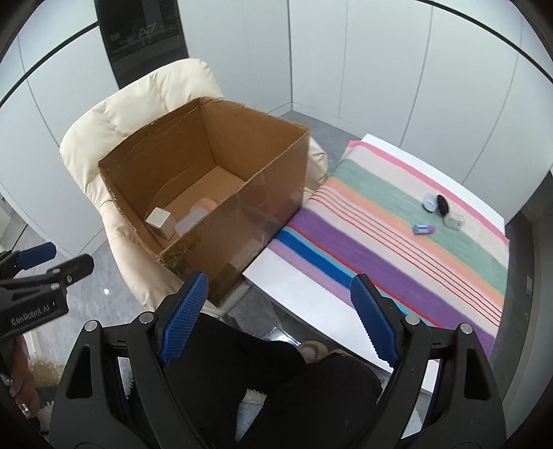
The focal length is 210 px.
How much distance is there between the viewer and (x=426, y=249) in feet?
1.165

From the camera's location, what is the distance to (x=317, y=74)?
118.3 centimetres

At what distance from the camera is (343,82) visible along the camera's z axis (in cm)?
110.2

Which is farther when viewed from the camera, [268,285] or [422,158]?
[422,158]

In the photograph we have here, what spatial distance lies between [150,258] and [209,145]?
325mm

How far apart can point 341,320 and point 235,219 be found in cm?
22.6

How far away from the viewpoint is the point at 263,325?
28.55 inches

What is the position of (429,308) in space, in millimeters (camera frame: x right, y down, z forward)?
(274, 163, 288)

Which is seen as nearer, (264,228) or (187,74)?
(264,228)

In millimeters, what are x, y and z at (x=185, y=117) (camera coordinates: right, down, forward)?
(-208, -229, 413)

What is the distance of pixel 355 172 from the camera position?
1.575 feet

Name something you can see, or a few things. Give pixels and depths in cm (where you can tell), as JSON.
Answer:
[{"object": "cream padded chair", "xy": [114, 117], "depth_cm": 40.2}, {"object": "box", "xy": [221, 221], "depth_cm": 23.7}, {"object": "dark screen", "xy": [142, 35]}, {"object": "striped cloth", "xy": [397, 242], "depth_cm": 37.1}]

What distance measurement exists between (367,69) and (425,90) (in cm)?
35.4

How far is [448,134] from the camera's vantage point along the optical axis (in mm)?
815

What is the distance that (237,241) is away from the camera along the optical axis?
292 mm

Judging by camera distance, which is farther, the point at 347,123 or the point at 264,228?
the point at 347,123

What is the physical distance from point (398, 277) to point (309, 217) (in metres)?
0.206

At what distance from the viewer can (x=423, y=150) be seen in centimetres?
100.4
